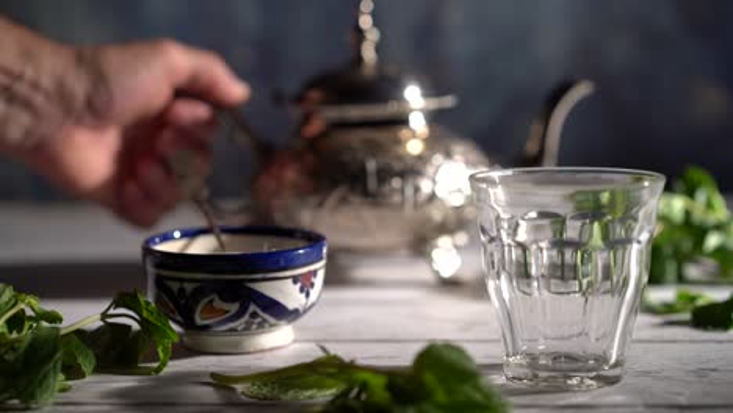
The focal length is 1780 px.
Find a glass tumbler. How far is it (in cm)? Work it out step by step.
Location: (566, 268)
Opposite edges: (564, 388), (567, 168)
Size in pixels = √((567 - 564)² + (388 - 168)²) = 220 px
True size ≈ 8.8 cm
Distance from the camera = focal length · true size / size in pixels = 1780 · 8.8 / 220 = 71.2 cm
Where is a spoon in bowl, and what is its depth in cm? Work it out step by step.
Location: (194, 191)
Opposite edges: (177, 152), (223, 251)
Size in pixels = √((223 - 177)² + (251 - 152)²) = 109 px
True size ≈ 5.9 cm
Distance from the camera = focal length · true size / size in pixels = 1780 · 5.9 / 109 = 96.3 cm
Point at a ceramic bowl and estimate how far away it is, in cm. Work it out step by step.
Location: (235, 283)
Opposite edges: (148, 285), (321, 283)
Size in pixels = √((321 - 148)² + (285 - 283)²) = 173 px
True size ≈ 7.3 cm
Distance from the camera = focal length · true size / size in pixels = 1780 · 7.3 / 173 = 75.1 cm
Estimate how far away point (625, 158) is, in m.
1.313
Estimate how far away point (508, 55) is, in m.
1.299
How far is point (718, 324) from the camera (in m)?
0.796
